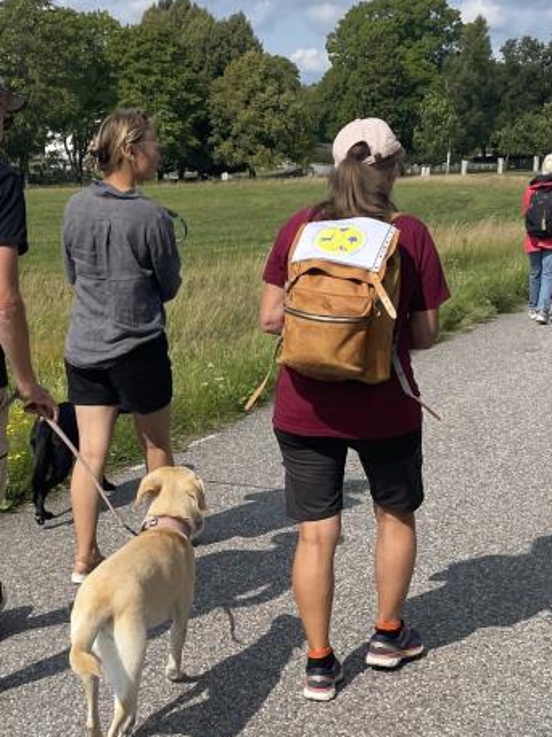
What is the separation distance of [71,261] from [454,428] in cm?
440

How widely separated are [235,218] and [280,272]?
1580 inches

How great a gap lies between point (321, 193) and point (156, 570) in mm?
61476

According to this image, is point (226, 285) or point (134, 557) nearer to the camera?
point (134, 557)

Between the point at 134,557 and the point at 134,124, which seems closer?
the point at 134,557

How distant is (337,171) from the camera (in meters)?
3.99

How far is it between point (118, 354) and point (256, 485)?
228 centimetres

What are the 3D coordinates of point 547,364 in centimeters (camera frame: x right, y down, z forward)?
(275, 0, 1135)

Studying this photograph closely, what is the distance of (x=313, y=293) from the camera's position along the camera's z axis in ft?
12.2

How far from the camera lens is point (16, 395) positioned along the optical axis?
4.00 m

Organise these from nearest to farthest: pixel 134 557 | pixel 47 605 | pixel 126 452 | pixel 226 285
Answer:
pixel 134 557 → pixel 47 605 → pixel 126 452 → pixel 226 285

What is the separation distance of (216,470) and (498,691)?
3.54 m

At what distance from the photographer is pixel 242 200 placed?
57.1 metres

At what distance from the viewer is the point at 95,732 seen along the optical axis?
326 cm

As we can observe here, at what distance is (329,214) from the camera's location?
3.96 m

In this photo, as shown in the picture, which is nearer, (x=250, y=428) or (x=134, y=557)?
(x=134, y=557)

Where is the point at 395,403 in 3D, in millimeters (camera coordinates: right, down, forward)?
(435, 137, 4025)

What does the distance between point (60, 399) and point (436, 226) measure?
25.4 m

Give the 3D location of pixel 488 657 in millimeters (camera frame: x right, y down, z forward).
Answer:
(882, 1203, 4400)

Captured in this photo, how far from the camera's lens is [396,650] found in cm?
423

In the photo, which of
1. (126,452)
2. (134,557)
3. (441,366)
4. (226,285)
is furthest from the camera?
(226,285)

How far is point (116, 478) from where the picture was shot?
7109 millimetres

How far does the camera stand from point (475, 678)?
13.8 ft
